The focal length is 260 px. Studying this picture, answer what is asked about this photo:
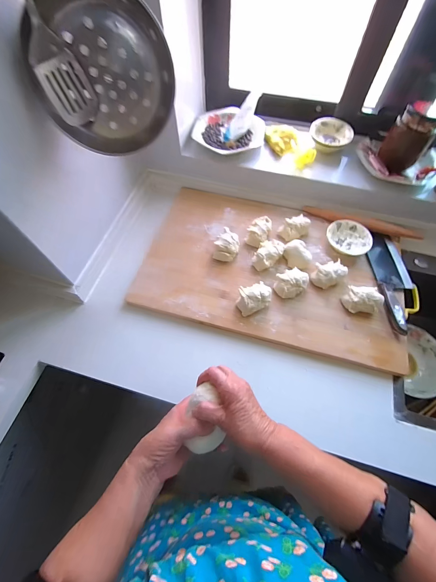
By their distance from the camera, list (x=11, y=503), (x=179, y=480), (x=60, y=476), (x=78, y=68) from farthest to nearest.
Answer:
(x=179, y=480), (x=60, y=476), (x=11, y=503), (x=78, y=68)

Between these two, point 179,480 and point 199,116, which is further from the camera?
point 179,480

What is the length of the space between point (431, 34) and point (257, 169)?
463 millimetres

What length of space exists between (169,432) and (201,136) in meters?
0.738

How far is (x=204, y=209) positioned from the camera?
0.781 m

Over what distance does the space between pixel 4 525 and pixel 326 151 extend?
1.278 metres

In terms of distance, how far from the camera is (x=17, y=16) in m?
0.339

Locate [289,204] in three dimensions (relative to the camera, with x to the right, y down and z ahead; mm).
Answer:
(211, -257, 770)

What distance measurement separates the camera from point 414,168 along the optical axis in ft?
2.267

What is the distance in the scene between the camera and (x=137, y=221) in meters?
0.770

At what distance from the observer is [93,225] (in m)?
0.648

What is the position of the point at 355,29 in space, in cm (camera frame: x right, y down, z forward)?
(33.2, -63.1, 62.9)

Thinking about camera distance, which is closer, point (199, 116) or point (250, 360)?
point (250, 360)

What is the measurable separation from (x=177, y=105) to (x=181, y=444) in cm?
85.5

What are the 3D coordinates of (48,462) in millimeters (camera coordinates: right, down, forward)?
(-483, 489, 741)

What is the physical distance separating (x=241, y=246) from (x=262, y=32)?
22.30 inches

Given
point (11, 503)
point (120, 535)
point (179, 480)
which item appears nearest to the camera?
point (120, 535)

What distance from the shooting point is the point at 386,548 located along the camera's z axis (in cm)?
24.2

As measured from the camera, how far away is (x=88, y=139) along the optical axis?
493 millimetres

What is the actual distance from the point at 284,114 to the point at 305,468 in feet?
3.034

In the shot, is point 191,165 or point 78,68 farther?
point 191,165

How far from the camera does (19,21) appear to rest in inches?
13.46

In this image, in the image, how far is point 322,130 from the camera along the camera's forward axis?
0.729 m
